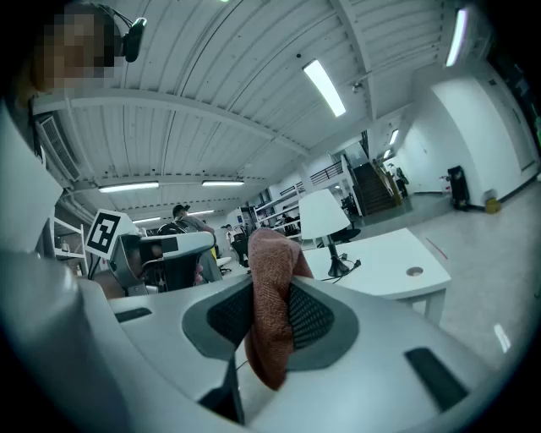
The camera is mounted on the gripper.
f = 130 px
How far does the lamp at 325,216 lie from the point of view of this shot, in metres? Its depth is about 0.473 metres.
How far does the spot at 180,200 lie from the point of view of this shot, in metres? Its depth is about 3.959 metres.
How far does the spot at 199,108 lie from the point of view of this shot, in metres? Its depth is about 1.265 metres.
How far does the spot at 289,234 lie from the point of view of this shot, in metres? Its depth is about 4.069 metres.
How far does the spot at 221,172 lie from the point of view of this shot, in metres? Its depth is about 3.363 metres.
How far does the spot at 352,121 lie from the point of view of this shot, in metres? Its depth is about 2.471 metres.
